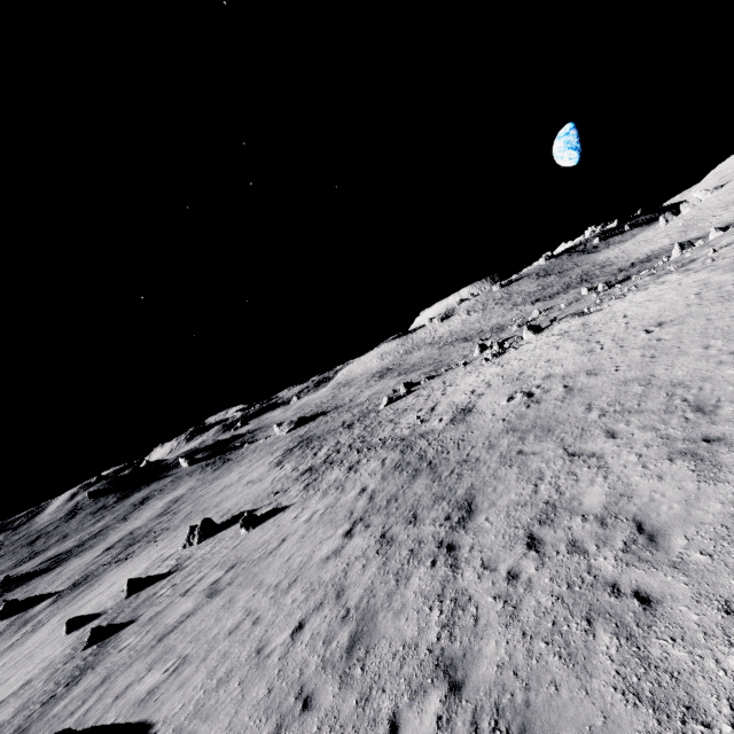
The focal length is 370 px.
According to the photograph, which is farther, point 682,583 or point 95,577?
point 95,577

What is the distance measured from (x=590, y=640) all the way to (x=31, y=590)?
164 ft

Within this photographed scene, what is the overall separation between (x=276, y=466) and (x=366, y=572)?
1234 inches

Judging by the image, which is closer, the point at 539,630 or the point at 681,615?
the point at 681,615

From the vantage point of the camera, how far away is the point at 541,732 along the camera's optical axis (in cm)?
437

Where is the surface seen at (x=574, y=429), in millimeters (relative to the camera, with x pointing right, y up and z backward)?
(6187, -1868, -10969)

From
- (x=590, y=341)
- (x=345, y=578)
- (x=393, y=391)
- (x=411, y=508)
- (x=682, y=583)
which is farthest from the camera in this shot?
(x=393, y=391)

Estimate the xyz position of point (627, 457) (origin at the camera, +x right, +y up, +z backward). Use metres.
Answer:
(5.95, -2.05, -8.37)

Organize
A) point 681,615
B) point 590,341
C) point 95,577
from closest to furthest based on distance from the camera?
point 681,615, point 590,341, point 95,577

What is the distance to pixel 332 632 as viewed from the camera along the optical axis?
26.2 ft

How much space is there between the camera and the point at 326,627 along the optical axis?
324 inches

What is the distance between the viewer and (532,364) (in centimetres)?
2092

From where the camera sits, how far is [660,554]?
5.73 m

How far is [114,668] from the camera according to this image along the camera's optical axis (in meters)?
11.8

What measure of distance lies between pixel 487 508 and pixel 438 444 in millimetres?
7128

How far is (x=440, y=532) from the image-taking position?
31.3ft

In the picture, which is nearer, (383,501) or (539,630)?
(539,630)

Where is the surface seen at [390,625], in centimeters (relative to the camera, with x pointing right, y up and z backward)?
(47, -514, -730)

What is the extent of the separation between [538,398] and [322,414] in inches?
2401

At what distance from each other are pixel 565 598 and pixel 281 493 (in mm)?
21546

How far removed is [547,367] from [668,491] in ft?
40.6

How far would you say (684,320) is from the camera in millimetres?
13641

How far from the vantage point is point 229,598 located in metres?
12.4
